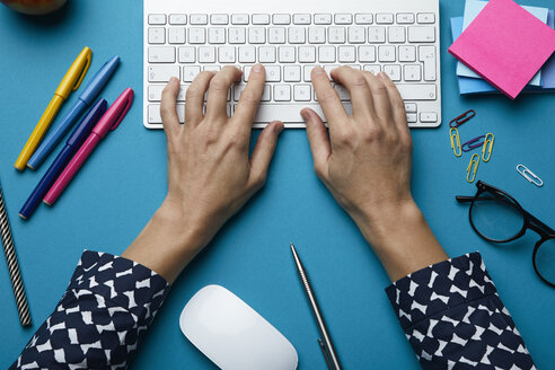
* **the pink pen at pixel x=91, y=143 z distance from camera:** 22.2 inches
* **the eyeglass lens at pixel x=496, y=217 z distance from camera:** 22.4 inches
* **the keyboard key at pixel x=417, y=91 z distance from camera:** 22.1 inches
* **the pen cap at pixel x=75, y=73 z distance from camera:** 22.5 inches
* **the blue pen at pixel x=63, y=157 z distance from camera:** 22.2 inches
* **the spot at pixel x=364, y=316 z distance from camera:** 21.9 inches
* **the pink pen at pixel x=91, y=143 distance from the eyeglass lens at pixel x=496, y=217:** 15.2 inches
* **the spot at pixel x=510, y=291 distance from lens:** 22.0 inches
